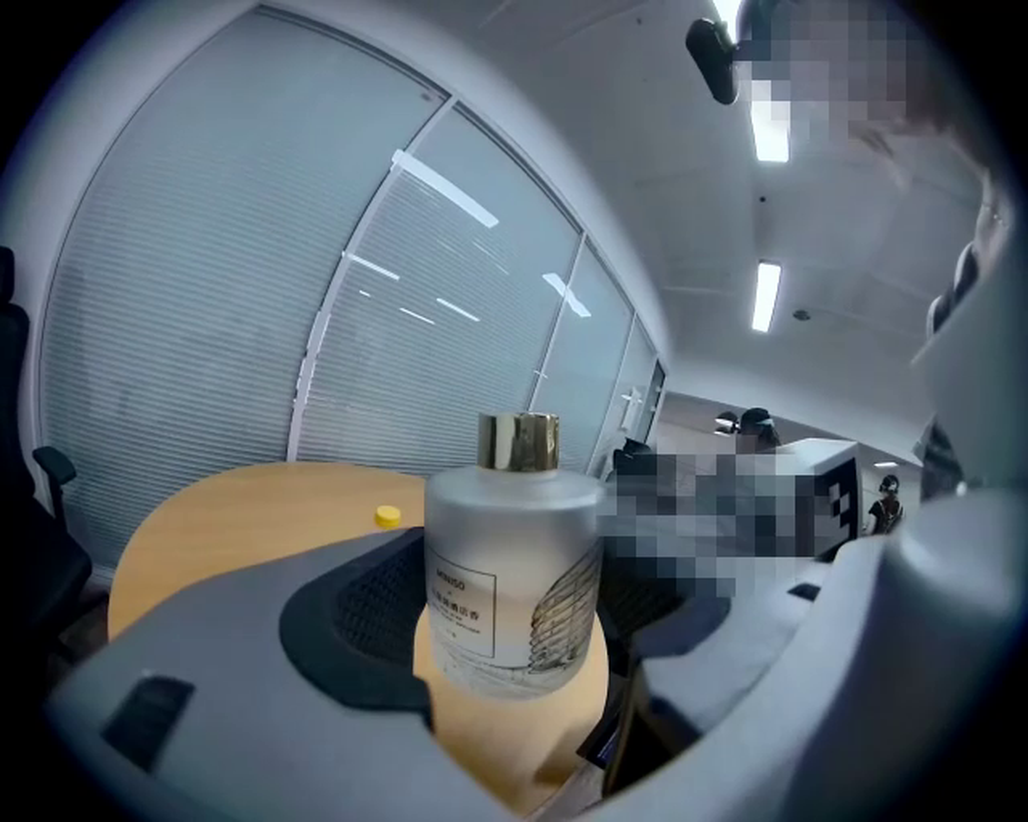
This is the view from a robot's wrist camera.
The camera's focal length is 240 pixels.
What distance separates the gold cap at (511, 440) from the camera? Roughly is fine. 7 centimetres
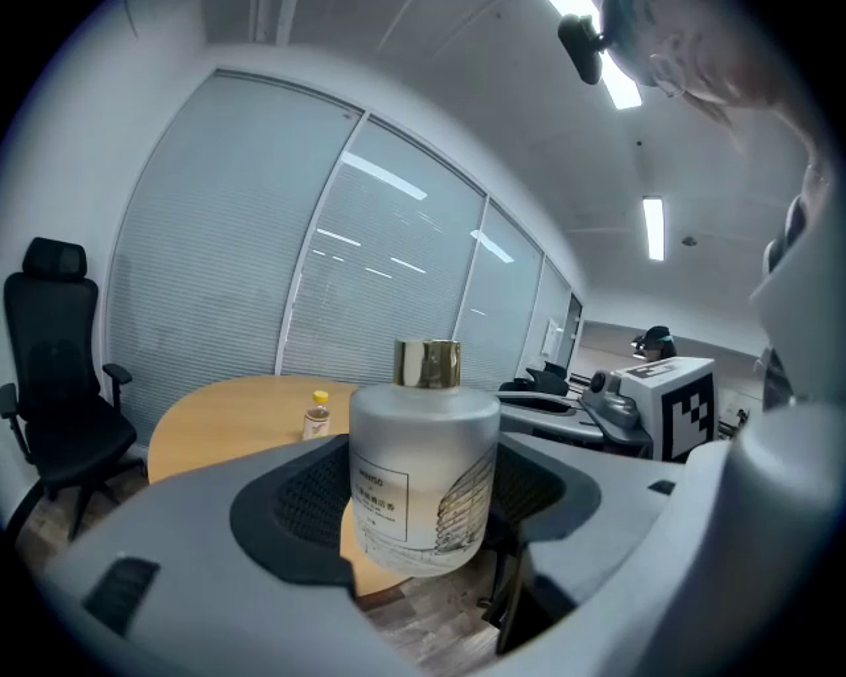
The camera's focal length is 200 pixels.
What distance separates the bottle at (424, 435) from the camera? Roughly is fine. 6 centimetres
